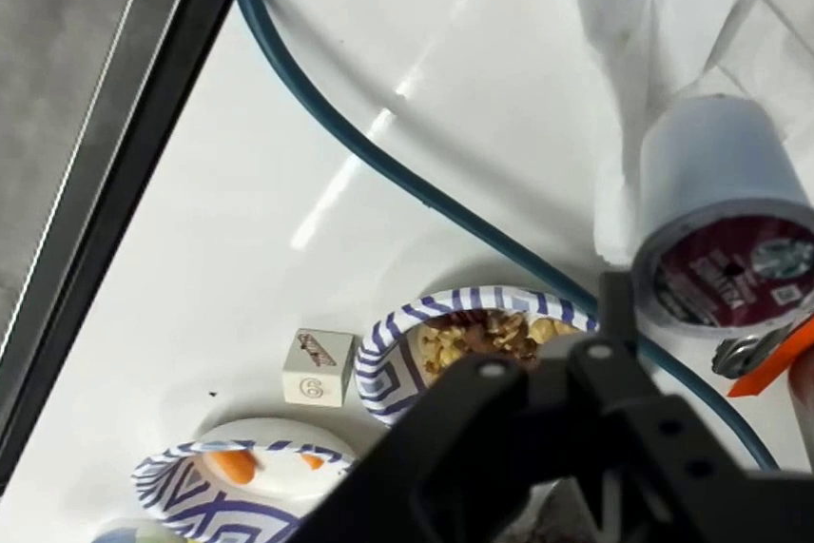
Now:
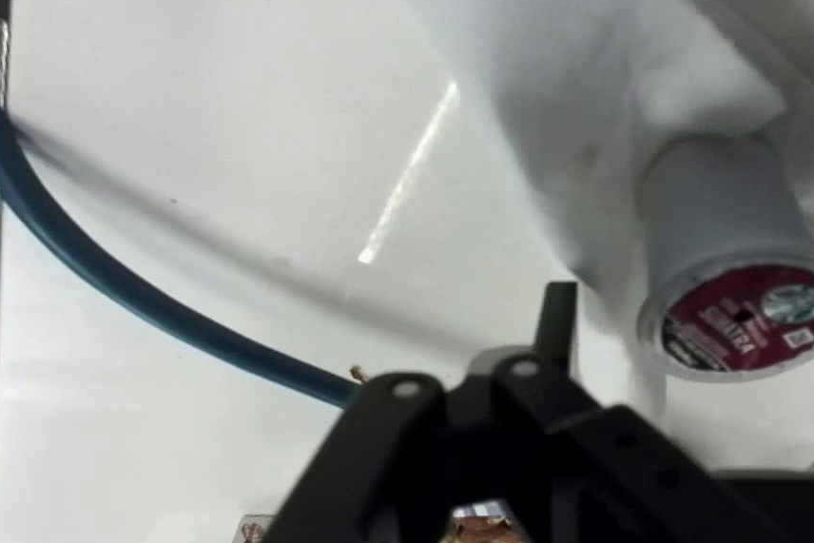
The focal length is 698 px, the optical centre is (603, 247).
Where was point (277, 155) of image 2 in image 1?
[421, 16]
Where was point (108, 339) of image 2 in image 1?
[252, 150]
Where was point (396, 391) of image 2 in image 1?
on the gripper
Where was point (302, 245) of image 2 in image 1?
[417, 87]
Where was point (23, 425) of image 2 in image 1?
[155, 221]
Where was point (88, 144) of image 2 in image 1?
out of view
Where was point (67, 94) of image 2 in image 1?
out of view
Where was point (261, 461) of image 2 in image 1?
[329, 276]
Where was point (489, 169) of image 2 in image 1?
[555, 44]
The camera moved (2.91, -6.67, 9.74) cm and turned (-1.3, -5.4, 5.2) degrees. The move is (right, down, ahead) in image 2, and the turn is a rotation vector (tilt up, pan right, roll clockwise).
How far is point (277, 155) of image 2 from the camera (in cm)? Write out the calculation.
Match in image 1: (421, 16)
Lens distortion: small
Corrected for the turn = (421, 16) rotated by (1.3, 5.4, -5.2) degrees = (468, 18)
Shift in x = 468 − 277 = 191 px
Pixels from centre = 468 − 603 = -135 px
Depth = (focal length × move right − pixels from centre × move ahead) / shift = (698 × 2.91 − (-135) × 9.74) / 191 = (2031.18 − (-1314.9)) / 191 = 3346.08 / 191 = 17.5 cm
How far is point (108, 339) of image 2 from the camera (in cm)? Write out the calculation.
Match in image 1: (252, 150)
Lens distortion: small
Corrected for the turn = (252, 150) rotated by (1.3, 5.4, -5.2) degrees = (322, 166)
Shift in x = 322 − 108 = 214 px
Pixels from centre = 322 − 603 = -281 px
Depth = (focal length × move right − pixels from centre × move ahead) / shift = (698 × 2.91 − (-281) × 9.74) / 214 = (2031.18 − (-2736.94)) / 214 = 4768.12 / 214 = 22.3 cm
